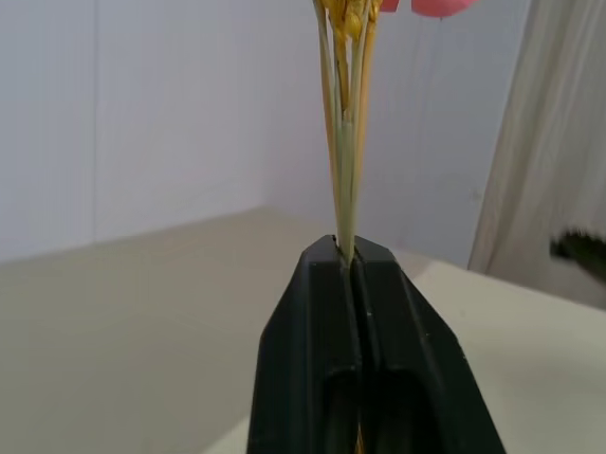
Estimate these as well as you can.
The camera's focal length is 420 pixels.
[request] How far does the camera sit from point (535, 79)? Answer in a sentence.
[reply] Point (535, 79) lies at roughly 1213 mm from the camera.
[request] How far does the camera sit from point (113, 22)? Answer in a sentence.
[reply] Point (113, 22) lies at roughly 514 mm from the camera.
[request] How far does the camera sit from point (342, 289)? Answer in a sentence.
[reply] Point (342, 289) lies at roughly 72 mm from the camera.
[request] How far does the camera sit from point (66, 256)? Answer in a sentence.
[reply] Point (66, 256) lies at roughly 542 mm from the camera.
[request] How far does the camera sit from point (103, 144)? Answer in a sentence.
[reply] Point (103, 144) lies at roughly 547 mm from the camera.
